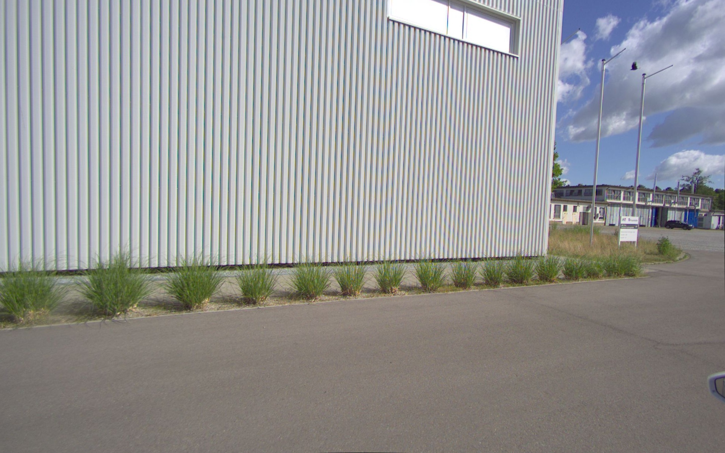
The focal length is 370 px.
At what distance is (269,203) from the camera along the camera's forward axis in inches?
302

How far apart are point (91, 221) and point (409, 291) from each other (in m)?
5.54

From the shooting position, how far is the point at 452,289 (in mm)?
6632

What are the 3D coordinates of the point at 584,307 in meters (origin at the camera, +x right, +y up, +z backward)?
(3.45, -1.18, -5.84)

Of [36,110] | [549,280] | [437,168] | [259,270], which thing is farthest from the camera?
[437,168]

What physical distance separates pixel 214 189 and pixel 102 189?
1796 millimetres

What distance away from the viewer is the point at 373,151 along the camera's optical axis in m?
8.67

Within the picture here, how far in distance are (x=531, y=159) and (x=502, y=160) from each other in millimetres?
1173

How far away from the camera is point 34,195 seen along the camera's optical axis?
5975mm

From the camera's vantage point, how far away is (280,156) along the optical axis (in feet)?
25.3

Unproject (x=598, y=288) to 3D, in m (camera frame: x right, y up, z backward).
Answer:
(4.53, -1.11, -7.21)

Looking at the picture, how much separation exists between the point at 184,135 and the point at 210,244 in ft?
6.60

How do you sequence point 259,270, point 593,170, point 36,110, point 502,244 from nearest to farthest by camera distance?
point 259,270
point 36,110
point 502,244
point 593,170

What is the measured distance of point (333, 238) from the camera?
8357 millimetres

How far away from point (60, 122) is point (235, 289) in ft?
13.0

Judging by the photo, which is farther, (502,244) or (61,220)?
(502,244)

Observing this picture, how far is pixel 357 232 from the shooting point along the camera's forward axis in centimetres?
865

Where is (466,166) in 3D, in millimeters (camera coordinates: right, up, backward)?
(2731, 1625, -10016)

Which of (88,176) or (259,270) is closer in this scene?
(259,270)

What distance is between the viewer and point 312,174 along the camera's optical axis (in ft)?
26.4

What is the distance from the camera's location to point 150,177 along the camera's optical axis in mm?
6784

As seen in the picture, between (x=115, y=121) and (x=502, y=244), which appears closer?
(x=115, y=121)

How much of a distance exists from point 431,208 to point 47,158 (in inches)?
304
